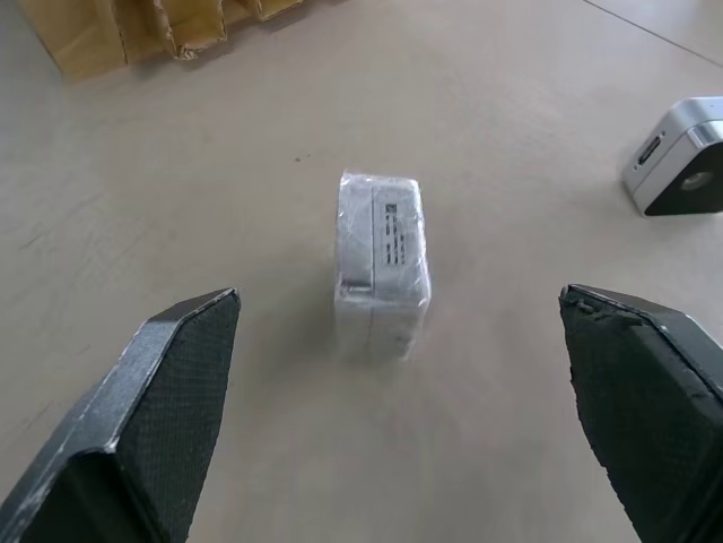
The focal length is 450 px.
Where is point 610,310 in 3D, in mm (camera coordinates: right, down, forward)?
(46, 7, 80)

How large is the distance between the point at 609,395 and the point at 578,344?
0.046 ft

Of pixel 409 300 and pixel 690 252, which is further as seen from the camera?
pixel 690 252

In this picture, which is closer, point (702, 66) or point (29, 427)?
point (29, 427)

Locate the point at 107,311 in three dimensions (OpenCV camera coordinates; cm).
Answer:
(-8.0, 1.3, 14.2)

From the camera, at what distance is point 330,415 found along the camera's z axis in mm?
122

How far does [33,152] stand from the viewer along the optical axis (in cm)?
17.9

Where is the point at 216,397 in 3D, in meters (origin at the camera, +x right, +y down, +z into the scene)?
(-0.027, 0.024, 0.085)

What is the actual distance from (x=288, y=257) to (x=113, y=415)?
9.9 centimetres

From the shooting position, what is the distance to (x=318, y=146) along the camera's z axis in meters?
0.19

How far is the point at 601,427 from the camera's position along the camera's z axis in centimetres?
8.1

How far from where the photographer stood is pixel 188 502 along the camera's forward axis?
70 mm

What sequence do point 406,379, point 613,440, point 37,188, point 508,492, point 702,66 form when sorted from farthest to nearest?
point 702,66, point 37,188, point 406,379, point 508,492, point 613,440

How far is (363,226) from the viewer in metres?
0.12

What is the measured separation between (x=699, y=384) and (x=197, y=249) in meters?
0.14

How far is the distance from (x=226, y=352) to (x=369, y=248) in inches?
1.86

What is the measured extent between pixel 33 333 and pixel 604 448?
0.16 metres

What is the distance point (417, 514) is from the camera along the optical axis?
10.3 cm

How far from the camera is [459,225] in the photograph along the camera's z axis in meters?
0.17

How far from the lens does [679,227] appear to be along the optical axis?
17.0cm

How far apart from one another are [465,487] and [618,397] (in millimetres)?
45

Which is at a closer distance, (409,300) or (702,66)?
(409,300)

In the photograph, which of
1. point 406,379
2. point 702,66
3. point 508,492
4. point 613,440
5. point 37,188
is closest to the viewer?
point 613,440
